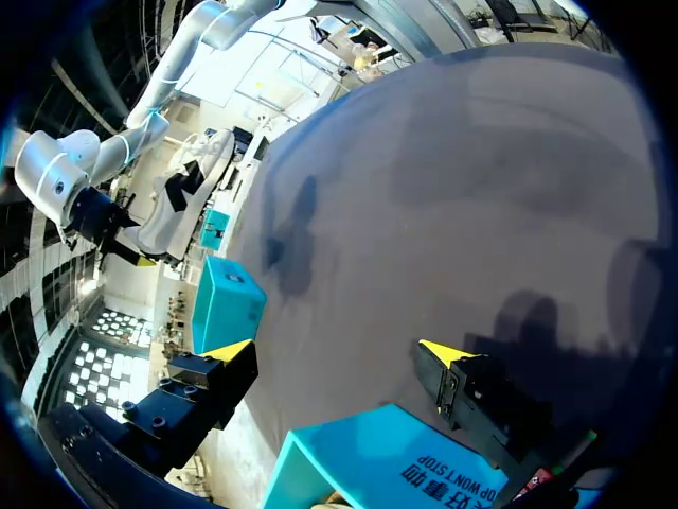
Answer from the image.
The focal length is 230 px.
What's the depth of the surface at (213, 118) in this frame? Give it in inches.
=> 157in.
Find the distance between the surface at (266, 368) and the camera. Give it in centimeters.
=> 46cm.
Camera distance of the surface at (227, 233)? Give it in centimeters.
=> 148cm.
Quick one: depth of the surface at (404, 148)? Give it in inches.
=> 13in.
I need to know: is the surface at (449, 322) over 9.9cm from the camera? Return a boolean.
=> True
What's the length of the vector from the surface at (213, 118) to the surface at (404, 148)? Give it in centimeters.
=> 576cm.
